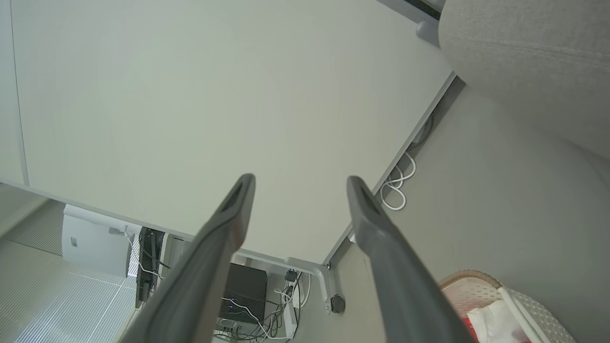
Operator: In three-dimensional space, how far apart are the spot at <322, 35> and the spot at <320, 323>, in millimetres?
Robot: That's roughly 1143 mm.
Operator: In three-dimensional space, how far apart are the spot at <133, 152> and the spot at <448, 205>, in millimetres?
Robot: That's roughly 963 mm.
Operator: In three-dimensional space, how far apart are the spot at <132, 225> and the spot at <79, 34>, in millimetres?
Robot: That's roughly 789 mm.
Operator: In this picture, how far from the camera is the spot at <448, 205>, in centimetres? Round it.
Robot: Approximately 62 cm.
